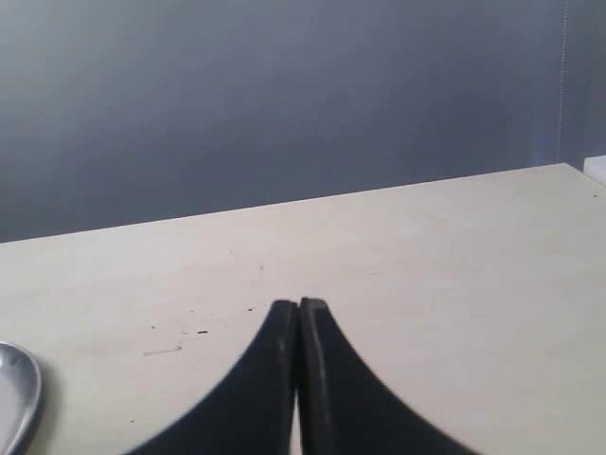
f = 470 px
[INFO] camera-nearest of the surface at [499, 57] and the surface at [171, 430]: the surface at [171, 430]
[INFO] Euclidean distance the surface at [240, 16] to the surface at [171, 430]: 31.6 inches
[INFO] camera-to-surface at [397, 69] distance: 32.4 inches
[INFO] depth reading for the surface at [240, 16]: 30.7 inches
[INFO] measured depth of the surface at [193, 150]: 34.6 inches
